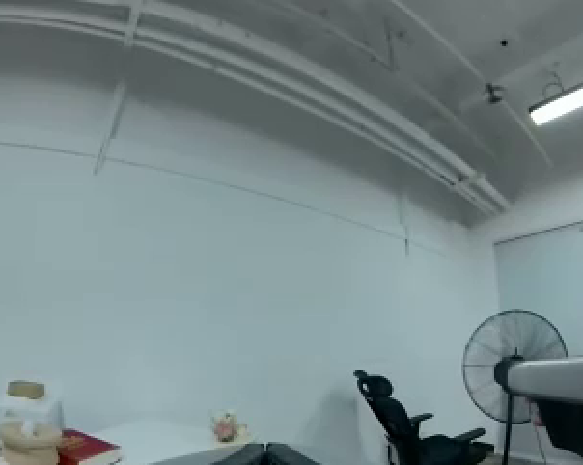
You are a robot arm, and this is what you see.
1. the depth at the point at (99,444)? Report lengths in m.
0.668 m
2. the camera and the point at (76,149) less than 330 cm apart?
yes
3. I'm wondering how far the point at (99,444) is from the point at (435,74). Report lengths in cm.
383.8 cm
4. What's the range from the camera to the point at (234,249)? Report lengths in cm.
181.0 cm
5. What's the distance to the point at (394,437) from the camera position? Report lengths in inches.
63.3 in
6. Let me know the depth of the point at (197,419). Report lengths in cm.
134.4 cm
